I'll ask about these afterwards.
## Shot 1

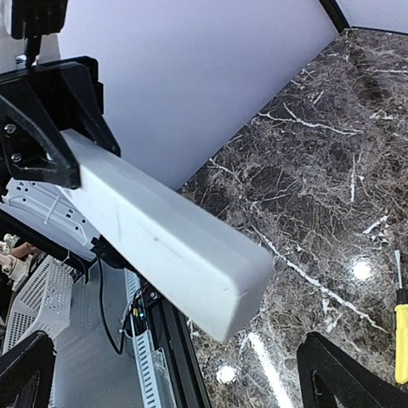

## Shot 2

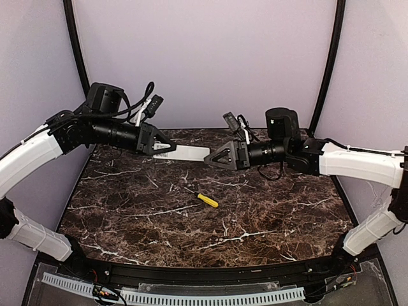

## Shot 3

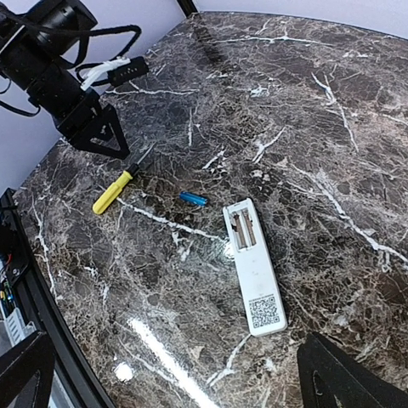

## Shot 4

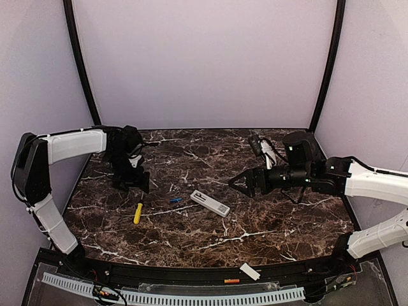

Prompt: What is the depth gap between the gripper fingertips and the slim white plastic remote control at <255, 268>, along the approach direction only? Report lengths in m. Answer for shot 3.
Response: 0.163 m

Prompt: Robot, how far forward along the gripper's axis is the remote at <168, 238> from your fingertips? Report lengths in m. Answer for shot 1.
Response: 0.018 m

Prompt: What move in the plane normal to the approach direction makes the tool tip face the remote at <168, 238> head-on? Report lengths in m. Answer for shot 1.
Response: Left by 0.003 m, then up by 0.037 m

